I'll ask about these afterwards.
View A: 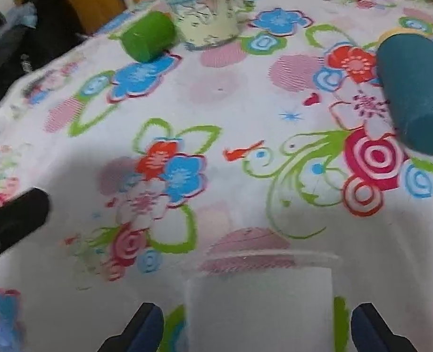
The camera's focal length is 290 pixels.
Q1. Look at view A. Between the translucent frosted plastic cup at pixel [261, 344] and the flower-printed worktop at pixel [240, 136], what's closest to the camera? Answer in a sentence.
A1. Between the translucent frosted plastic cup at pixel [261, 344] and the flower-printed worktop at pixel [240, 136], the lens is nearest to the translucent frosted plastic cup.

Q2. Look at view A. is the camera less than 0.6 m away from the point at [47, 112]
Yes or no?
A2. Yes

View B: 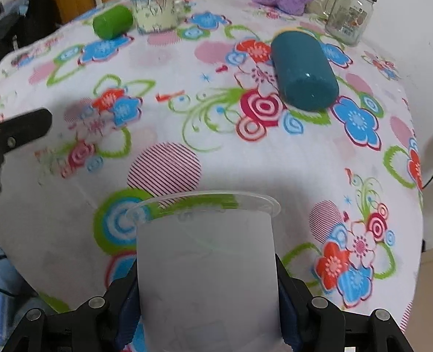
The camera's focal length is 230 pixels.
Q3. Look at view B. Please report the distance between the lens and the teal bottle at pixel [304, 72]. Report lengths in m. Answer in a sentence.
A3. The z-distance from the camera to the teal bottle at pixel [304, 72] is 0.192 m.

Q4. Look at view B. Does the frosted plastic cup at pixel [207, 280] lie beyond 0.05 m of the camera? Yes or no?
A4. Yes

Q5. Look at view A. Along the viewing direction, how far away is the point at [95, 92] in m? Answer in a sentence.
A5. The distance from the camera to the point at [95, 92] is 0.320 m.

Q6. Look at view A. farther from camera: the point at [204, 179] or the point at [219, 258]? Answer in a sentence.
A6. Of the point at [204, 179] and the point at [219, 258], the camera is farther from the point at [204, 179].

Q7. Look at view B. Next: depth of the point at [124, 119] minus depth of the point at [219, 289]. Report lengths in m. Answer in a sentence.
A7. The point at [124, 119] is more remote from the camera than the point at [219, 289] by 0.134 m.

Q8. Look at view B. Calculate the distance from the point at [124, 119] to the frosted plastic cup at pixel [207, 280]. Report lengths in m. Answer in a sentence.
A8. The frosted plastic cup at pixel [207, 280] lies at a distance from the point at [124, 119] of about 0.184 m.

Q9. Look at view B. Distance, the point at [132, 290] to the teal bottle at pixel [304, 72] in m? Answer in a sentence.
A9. The point at [132, 290] and the teal bottle at pixel [304, 72] sit about 0.222 m from each other.

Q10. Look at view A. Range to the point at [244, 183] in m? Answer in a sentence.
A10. The camera sees the point at [244, 183] at a depth of 0.197 m.

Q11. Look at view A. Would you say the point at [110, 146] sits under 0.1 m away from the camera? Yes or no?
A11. No

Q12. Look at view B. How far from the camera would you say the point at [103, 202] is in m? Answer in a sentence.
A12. In camera coordinates, the point at [103, 202] has a depth of 0.164 m.

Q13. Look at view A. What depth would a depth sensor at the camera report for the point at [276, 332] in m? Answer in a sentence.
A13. From where the picture was taken, the point at [276, 332] is about 0.098 m away.

